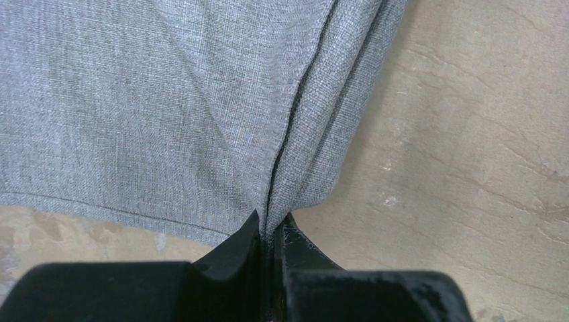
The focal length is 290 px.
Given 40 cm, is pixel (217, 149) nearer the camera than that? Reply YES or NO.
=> YES.
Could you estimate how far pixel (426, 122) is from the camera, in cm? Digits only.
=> 15.0
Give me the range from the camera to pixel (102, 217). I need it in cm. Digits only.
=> 16.3
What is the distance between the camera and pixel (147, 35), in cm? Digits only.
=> 13.2
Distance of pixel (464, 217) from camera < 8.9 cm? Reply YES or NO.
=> NO.
